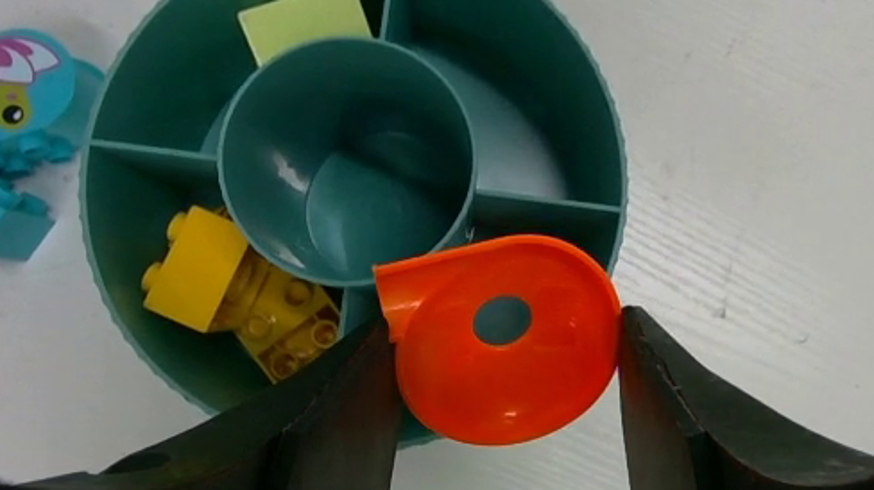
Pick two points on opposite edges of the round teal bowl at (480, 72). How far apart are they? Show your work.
True size ≈ 14.6 cm
Edge pixels: (85, 233), (586, 49)
Size in the image = sqrt((586 - 85)^2 + (233 - 49)^2) = 534 px
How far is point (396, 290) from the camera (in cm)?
14.1
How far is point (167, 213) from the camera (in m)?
0.225
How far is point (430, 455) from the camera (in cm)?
28.0
